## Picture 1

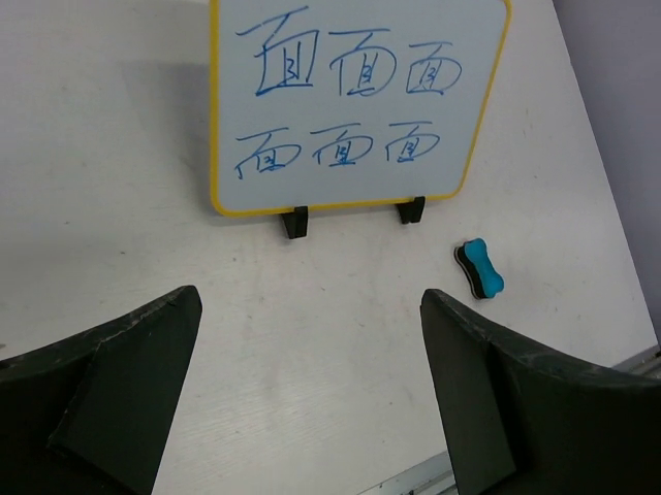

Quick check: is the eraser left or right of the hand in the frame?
right
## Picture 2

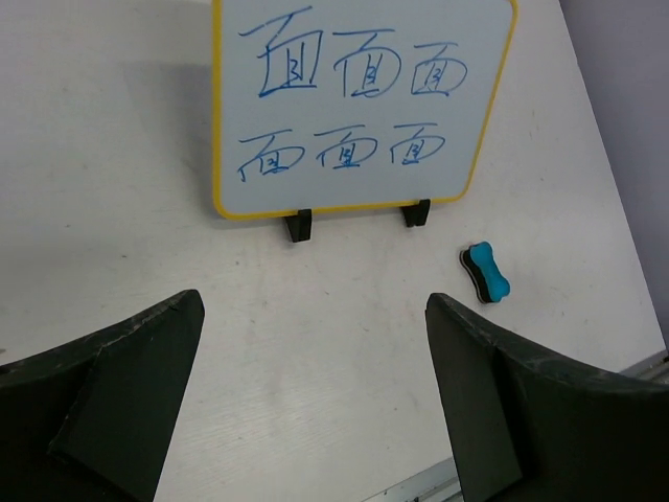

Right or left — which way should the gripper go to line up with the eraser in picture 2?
right
